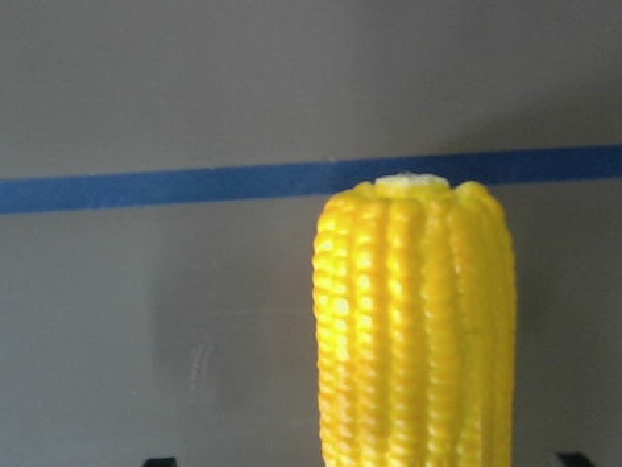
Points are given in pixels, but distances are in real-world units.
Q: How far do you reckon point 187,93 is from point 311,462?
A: About 0.12 meters
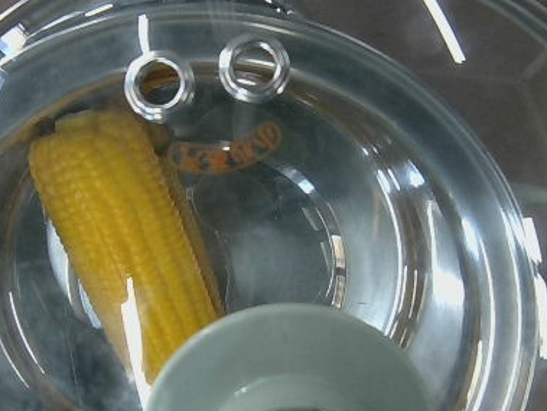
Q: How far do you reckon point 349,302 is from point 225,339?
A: About 0.15 meters
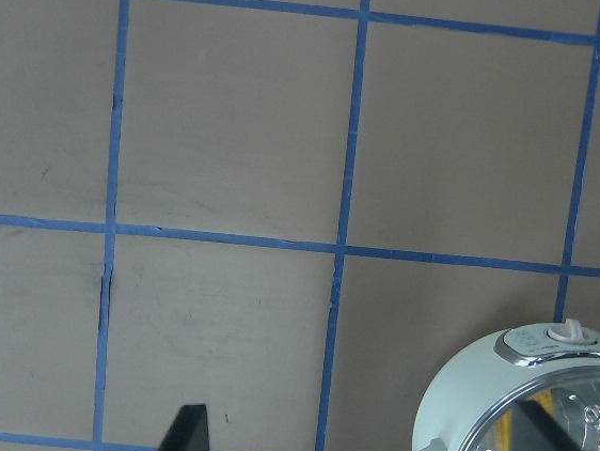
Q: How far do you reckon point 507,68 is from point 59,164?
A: About 0.47 meters
